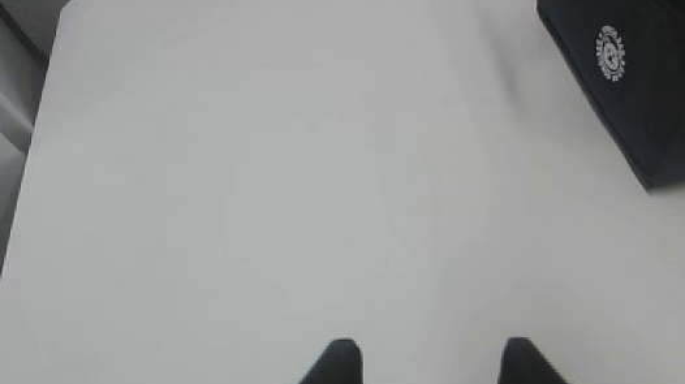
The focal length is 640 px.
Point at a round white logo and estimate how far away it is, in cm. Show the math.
Pixel: (608, 42)
Edges: (610, 26), (610, 80)
Span in pixels = 80 - 26 = 54 px
True span ~ 3.5 cm
Depth = focal length * true span / span in pixels = 640 * 3.5 / 54 = 41.5 cm
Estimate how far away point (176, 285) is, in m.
0.446
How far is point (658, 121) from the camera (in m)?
0.390
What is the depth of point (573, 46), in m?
0.475
